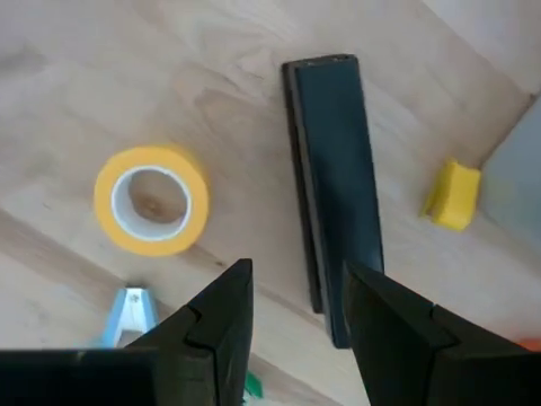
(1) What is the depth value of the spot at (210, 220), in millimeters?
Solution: 227
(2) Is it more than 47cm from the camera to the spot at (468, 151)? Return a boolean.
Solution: False
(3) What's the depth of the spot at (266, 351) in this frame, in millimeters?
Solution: 254
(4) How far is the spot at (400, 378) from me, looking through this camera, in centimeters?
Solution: 7.0
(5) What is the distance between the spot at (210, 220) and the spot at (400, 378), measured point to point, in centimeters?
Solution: 17.1
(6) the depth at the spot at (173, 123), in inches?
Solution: 8.3
